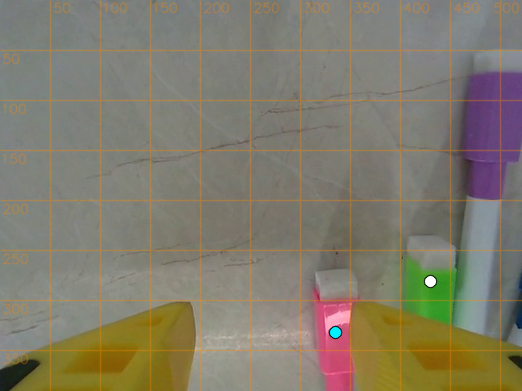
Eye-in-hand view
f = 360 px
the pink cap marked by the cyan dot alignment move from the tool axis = 18 mm right, 13 mm down
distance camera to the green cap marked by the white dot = 103 mm
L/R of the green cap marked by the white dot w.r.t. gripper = right
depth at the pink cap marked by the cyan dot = 106 mm
